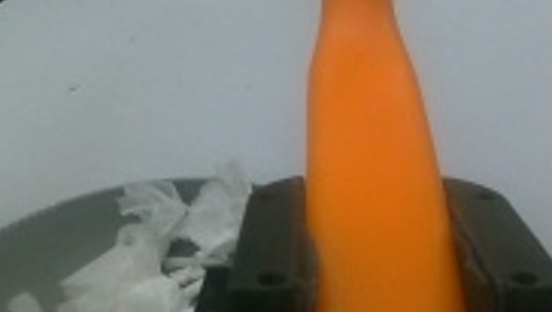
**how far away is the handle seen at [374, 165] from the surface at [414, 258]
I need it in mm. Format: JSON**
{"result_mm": 27}

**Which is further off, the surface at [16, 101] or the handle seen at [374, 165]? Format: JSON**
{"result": "surface at [16, 101]"}

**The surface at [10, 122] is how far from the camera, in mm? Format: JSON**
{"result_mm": 363}

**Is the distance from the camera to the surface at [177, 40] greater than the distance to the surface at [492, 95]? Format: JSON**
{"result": true}

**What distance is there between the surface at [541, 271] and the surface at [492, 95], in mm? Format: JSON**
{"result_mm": 219}

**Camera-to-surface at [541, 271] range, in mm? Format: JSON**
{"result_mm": 77}

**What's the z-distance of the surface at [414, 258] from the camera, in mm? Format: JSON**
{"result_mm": 93}

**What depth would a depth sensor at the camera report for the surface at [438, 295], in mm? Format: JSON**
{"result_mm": 88}

